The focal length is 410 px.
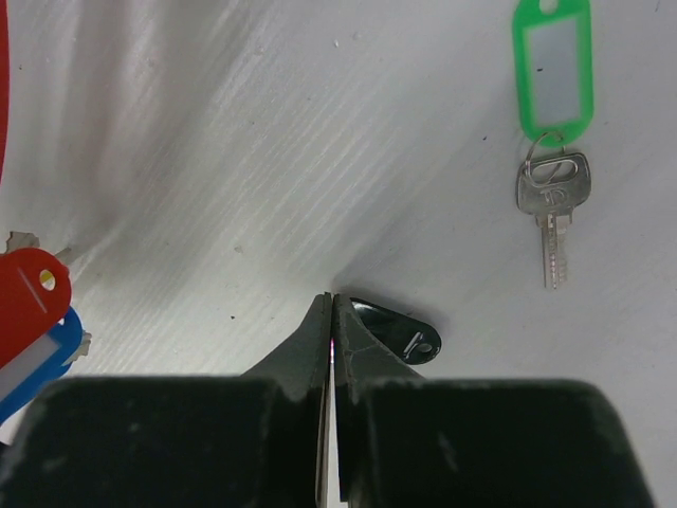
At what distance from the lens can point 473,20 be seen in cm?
12.3

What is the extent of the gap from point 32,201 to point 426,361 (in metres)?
0.157

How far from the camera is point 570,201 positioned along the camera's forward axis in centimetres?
14.5

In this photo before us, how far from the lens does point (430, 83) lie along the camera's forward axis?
13.0 cm

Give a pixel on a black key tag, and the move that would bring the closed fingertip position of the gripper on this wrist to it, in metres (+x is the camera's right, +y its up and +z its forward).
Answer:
(401, 330), offset (0.026, -0.012, 0.012)

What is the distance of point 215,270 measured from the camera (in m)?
0.154

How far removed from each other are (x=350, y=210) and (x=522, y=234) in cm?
6.3

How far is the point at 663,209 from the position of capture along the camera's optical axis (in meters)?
0.147

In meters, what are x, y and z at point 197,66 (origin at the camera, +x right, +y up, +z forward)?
(-0.044, 0.059, 0.127)

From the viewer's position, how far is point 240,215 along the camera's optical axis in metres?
0.146

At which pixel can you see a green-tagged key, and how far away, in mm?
(552, 90), 131 mm

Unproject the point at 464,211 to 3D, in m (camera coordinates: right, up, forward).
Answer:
(0.045, 0.016, 0.147)

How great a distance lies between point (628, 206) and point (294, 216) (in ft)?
0.393

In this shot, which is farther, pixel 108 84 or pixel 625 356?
pixel 625 356

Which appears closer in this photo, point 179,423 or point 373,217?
point 179,423

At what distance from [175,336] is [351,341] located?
9.7 centimetres

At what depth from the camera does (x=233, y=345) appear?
0.549 feet

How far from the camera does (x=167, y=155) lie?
0.138 meters

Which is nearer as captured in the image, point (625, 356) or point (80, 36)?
point (80, 36)
